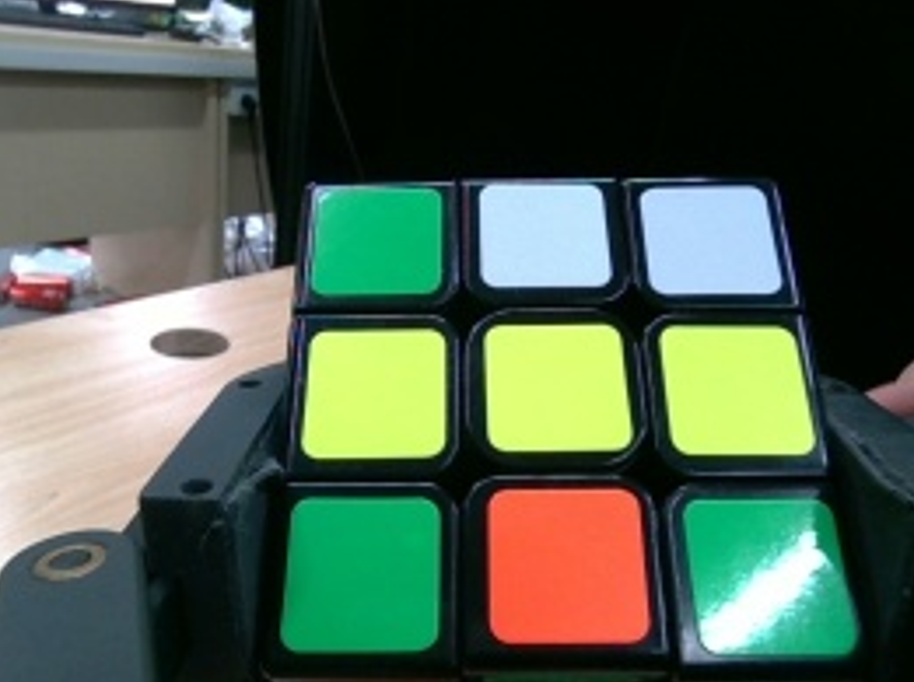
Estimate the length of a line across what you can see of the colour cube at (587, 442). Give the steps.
True size ≈ 6.3 cm
Endpoints: (288, 442), (824, 442)
Size in pixels = 824 − 288 = 536 px
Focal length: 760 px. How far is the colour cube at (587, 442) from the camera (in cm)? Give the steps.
Distance from the camera = focal length × true size / size in pixels = 760 × 6.3 / 536 = 8.9 cm
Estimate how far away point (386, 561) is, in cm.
8.6
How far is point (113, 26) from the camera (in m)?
1.80
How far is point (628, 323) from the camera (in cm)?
9.9
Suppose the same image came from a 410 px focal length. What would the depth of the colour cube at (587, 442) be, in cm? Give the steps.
Distance from the camera = focal length × true size / size in pixels = 410 × 6.3 / 536 = 4.8 cm
